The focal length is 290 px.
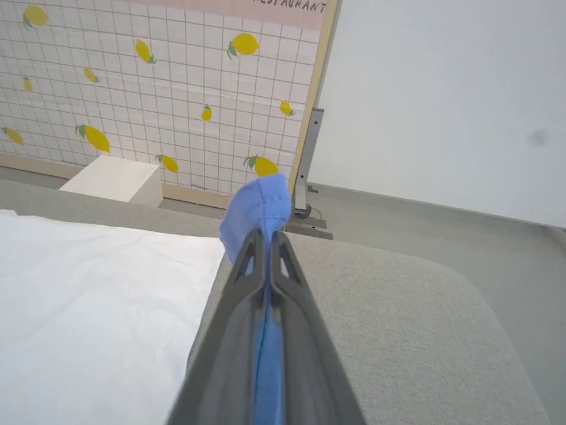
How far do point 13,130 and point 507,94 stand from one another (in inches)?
64.24

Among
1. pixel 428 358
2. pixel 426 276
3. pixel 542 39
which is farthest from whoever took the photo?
pixel 542 39

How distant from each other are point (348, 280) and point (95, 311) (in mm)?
335

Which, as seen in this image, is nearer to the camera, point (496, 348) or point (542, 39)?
point (496, 348)

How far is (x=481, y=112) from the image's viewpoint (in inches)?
37.09

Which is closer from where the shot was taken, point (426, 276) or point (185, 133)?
point (426, 276)

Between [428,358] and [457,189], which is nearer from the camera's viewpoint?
[428,358]

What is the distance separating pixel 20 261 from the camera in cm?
34.3

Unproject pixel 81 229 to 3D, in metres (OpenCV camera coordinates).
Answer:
(-0.300, 0.026, 0.407)

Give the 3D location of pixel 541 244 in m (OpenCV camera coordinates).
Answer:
(1.026, 0.125, 1.220)

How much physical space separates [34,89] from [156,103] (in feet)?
1.362

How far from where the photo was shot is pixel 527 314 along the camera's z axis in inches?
36.68

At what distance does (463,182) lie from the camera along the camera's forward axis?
3.607 ft

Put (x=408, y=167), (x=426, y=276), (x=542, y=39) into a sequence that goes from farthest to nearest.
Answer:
(x=408, y=167)
(x=542, y=39)
(x=426, y=276)

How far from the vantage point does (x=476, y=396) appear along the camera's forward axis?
0.345 meters

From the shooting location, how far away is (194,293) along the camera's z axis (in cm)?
36.2

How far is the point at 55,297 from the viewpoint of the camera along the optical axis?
12.52 inches

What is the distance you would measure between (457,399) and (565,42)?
0.997 meters

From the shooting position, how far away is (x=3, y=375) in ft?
0.818

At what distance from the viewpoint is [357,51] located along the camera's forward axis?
33.62 inches

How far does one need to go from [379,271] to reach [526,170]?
0.924m

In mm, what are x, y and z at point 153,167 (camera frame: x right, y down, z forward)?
(-443, -152, 962)

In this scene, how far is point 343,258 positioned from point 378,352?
6.01 inches
